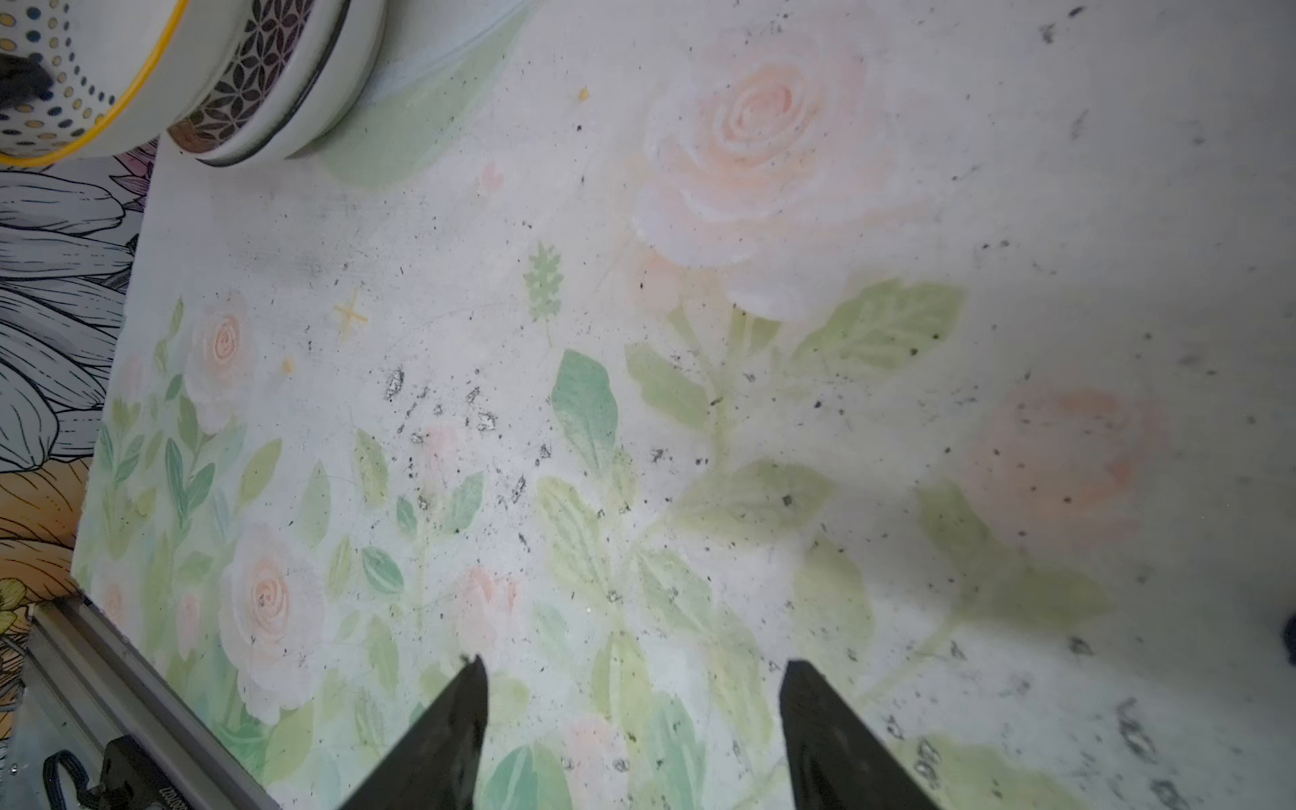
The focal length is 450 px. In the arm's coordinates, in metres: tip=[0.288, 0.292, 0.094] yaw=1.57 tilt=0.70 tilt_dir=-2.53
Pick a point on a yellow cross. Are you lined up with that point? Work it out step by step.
Yellow cross: pixel (348, 310)
Going straight down, the gripper lands at: (726, 592)
Error right in the image ≈ -0.225 m
Error up in the image ≈ 0.133 m
Image right, in the arm's axes = (cos(yaw), sin(yaw)) = (cos(1.57), sin(1.57)) = (0.001, 1.000)
Image up, in the arm's axes = (-sin(yaw), cos(yaw)) = (-1.000, 0.001)
Move = error right · image right + error up · image up = -0.225 · (0.001, 1.000) + 0.133 · (-1.000, 0.001) = (-0.133, -0.225) m
Goal = tip + move = (0.288, 0.292) + (-0.133, -0.225) = (0.155, 0.067) m
Length of the move = √((-0.133)² + (-0.225)²) = 0.261 m
Lined up (within 0.02 m)? 0.261 ≥ 0.02, so no
